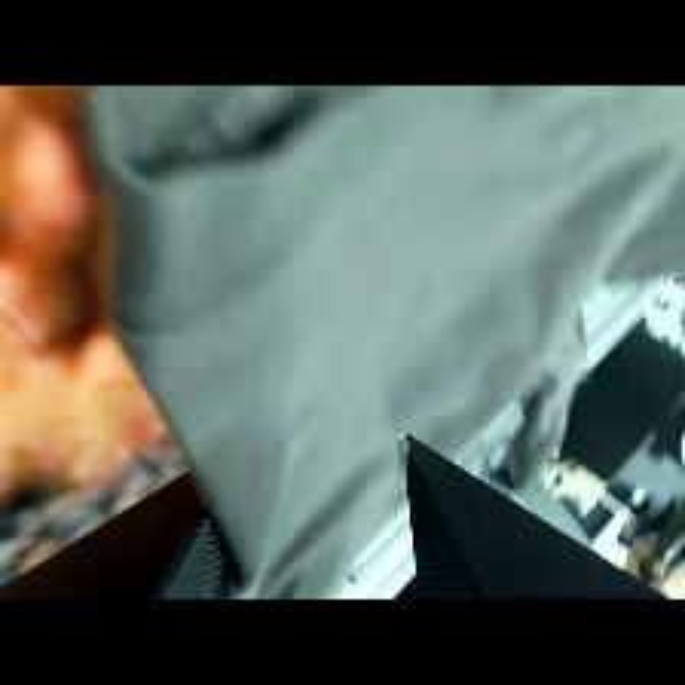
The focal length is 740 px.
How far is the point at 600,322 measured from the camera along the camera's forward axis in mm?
596

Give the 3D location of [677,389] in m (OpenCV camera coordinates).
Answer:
(0.278, 0.028, 0.570)

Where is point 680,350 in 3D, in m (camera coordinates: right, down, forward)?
(0.295, -0.003, 0.601)

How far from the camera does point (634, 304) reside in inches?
24.38

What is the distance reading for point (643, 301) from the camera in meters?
0.627

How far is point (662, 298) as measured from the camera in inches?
25.04

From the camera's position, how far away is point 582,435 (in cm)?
63.4

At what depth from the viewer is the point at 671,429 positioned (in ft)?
1.901

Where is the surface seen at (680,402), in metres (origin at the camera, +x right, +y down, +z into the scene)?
(0.279, 0.037, 0.567)

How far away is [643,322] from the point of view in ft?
2.033

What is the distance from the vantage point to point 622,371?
0.590 meters

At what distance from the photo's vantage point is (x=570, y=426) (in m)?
0.639
